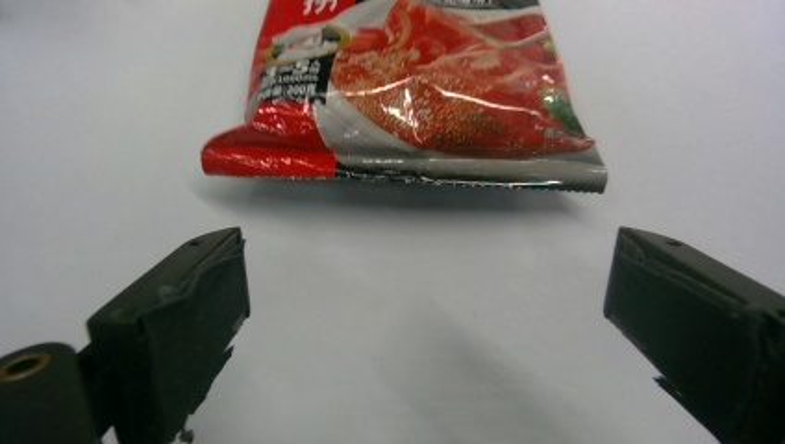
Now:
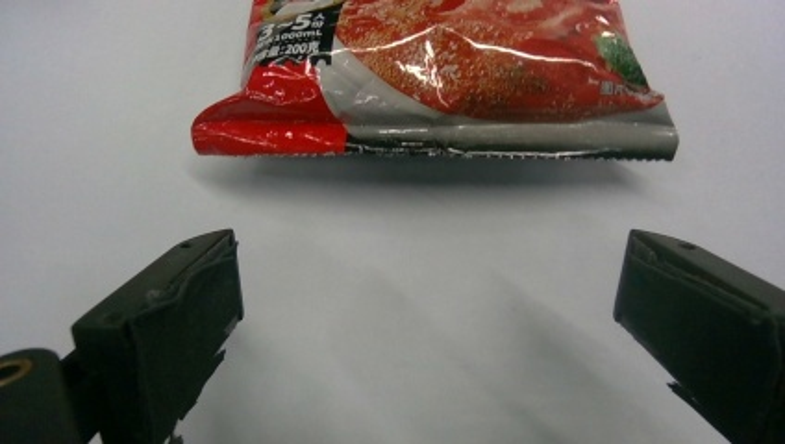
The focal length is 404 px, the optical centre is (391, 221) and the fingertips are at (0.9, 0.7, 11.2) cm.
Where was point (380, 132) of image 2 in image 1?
[364, 161]
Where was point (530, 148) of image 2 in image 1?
[489, 179]
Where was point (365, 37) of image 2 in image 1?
[355, 83]
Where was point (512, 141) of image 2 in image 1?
[474, 173]
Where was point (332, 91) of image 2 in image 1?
[325, 126]
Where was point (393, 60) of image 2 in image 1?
[377, 102]
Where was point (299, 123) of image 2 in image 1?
[295, 151]
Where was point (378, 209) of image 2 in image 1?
[360, 228]
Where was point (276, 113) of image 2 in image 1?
[276, 142]
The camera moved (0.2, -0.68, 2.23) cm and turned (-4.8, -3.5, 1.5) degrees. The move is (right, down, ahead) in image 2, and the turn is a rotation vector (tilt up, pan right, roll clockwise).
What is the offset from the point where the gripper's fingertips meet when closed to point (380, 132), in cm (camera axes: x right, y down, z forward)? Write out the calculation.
Same point in image 1: (364, 161)
Lens distortion: small
With the camera's turn undone = (364, 161) rotated by (4.8, 3.5, -1.5) degrees = (386, 126)
Disparity in x = 386 − 380 = 6 px, too small to triangulate
Depth ≈ 13.0 cm
Right of the camera = (x − centre x) × depth / focal length = (380 − 391) × 13.0 / 404 = -0.4 cm
Down from the camera = (y − centre y) × depth / focal length = (132 − 221) × 13.0 / 404 = -2.9 cm
From the fingertips = (right, down, depth) − fingertips = (-0.4, -2.9, 13.0) − (0.9, 0.7, 11.2) = (-1.3, -3.6, 1.8) cm
Between the fingers? no
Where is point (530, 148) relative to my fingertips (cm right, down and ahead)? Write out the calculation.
Same point in image 1: (489, 179)
Lens distortion: small
With the camera's turn undone = (489, 179) rotated by (4.8, 3.5, -1.5) degrees = (515, 140)
Disparity in x = 515 − 530 = -15 px
Pixels from centre = 515 − 391 = 124 px
Depth = (focal length × move right − pixels from centre × move ahead) / disparity = (404 × 0.2 − 124 × 2.23) / (-15) = (80.8 − 276.52) / (-15) = -195.72 / (-15) = 13.0 cm
Right of the camera = (x − centre x) × depth / focal length = (530 − 391) × 13.0 / 404 = 4.5 cm
Down from the camera = (y − centre y) × depth / focal length = (148 − 221) × 13.0 / 404 = -2.3 cm
From the fingertips = (right, down, depth) − fingertips = (4.5, -2.3, 13.0) − (0.9, 0.7, 11.2) = (3.6, -3.0, 1.8) cm
Between the fingers? no
